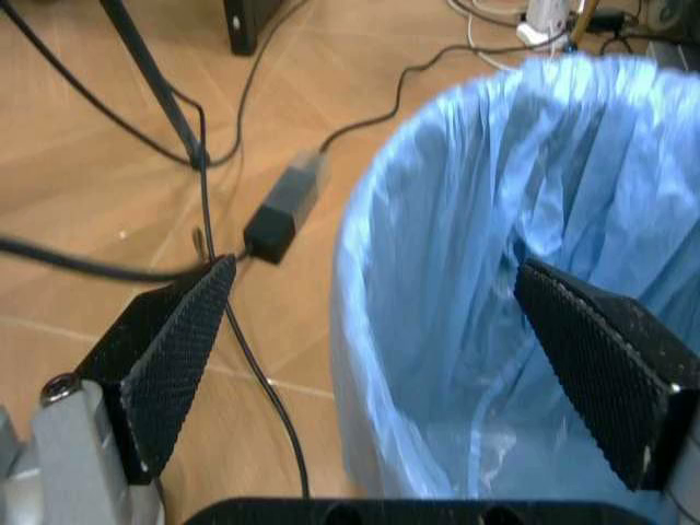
Straight-line distance, the surface at (x=331, y=230) to the bin at (x=470, y=218) (metres)? Return JSON.
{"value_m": 0.304}
How far into the scene is the bin at (x=470, y=218), counting from the camera (metres)? Return JSON.
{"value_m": 0.230}
Can you tell how far the surface at (x=618, y=410) is from the camera (metres)? Return JSON.
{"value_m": 0.080}
Camera-to-surface at (x=219, y=438) range (metres)? Return JSON.
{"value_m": 0.358}
What's the range from the camera to the surface at (x=362, y=160) (metres)? Return JSON.
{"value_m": 0.608}
Tell me: the surface at (x=483, y=45) or the surface at (x=331, y=230), which is nearer the camera? Return JSON.
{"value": "surface at (x=331, y=230)"}
Distance of the surface at (x=489, y=404) from the lens (metres)? Return JSON.
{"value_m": 0.316}
Give me the range from the camera to the surface at (x=314, y=397). (Unit: metres) Return JSON.
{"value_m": 0.381}
